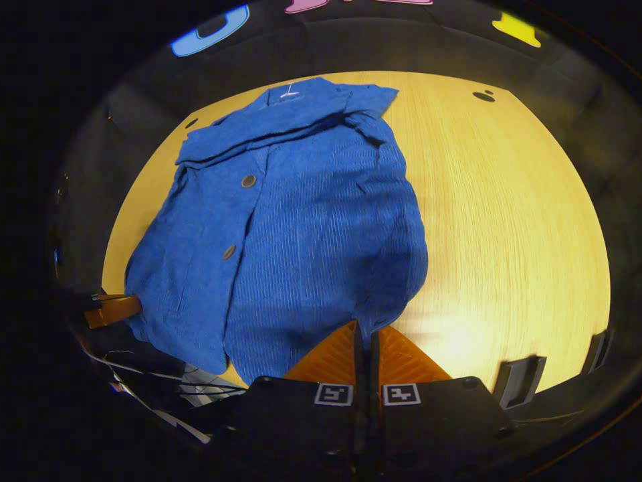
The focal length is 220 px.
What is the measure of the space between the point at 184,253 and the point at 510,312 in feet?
1.26

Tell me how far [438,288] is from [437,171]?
0.16 metres

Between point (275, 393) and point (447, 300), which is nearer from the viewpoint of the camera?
point (275, 393)

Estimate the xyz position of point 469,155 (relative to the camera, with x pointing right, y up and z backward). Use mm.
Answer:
(191, 135, -218)

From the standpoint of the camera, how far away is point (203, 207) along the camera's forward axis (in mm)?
271

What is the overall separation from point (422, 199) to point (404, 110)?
22.3cm

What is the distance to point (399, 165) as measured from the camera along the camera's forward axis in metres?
0.22

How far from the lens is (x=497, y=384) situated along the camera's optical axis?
0.351 ft

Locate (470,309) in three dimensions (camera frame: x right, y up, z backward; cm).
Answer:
(13.3, -7.2, -15.3)

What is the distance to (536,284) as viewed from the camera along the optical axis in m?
0.13

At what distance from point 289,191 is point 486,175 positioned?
0.808 feet

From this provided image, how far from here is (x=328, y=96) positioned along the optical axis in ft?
1.11

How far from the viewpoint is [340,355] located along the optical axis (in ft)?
0.34

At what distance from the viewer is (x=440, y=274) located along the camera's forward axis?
0.572ft

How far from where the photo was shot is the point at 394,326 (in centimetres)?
16.9

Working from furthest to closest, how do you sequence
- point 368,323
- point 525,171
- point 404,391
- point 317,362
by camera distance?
point 525,171 > point 368,323 > point 317,362 > point 404,391

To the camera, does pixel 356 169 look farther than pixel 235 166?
No

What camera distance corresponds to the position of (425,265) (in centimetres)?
17.1

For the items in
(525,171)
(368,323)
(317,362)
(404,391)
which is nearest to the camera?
(404,391)

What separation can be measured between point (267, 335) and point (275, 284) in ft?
0.18

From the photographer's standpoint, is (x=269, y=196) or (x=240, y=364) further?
(x=269, y=196)

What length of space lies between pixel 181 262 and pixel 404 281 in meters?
0.27

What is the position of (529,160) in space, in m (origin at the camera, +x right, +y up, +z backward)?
(0.310, 0.150, -0.189)
